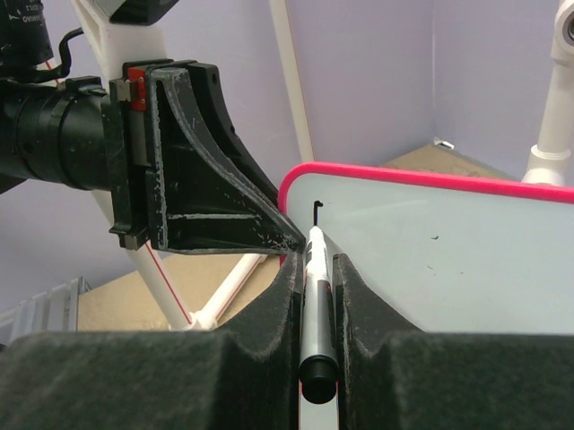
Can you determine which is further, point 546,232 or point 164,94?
point 164,94

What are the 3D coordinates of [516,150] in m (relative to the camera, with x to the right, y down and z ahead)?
(0.397, -0.113, 0.640)

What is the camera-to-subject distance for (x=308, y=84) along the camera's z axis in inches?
26.19

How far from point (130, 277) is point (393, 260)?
553mm

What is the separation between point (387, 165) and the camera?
76.6cm

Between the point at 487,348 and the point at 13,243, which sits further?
the point at 13,243

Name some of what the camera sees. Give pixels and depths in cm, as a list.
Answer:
- white marker (317, 305): 11.5 cm

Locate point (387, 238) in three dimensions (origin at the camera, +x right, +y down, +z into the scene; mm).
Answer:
(54, 13, 206)

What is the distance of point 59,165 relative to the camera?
8.89 inches

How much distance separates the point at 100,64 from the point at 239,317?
153mm

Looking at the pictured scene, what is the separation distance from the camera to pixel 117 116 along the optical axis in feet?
0.65

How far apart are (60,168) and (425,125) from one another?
739mm

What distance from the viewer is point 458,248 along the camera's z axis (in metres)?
0.18

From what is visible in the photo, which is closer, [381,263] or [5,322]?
[381,263]

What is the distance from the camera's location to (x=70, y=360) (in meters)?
0.04

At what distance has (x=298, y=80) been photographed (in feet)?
2.09

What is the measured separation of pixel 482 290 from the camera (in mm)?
181

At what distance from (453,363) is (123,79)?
0.677 feet
